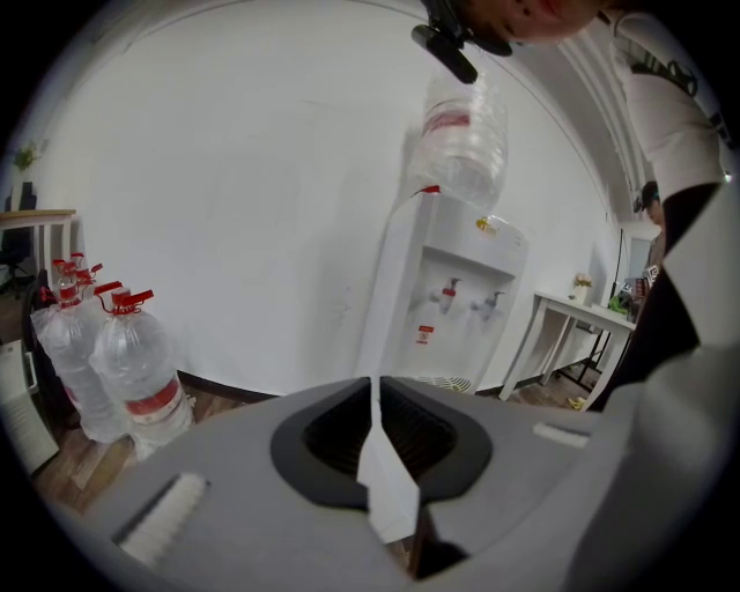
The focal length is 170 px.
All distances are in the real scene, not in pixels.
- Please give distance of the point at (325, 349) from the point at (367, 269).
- Roughly 31.3 centimeters.
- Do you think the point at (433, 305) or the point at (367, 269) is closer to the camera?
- Closer: the point at (433, 305)
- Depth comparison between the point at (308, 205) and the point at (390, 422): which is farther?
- I think the point at (308, 205).
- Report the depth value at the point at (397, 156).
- Its depth is about 46.9 centimeters.
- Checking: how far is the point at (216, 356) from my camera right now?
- Looks like 50.5 centimeters.
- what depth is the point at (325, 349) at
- Somewhere near 58.3 centimeters.
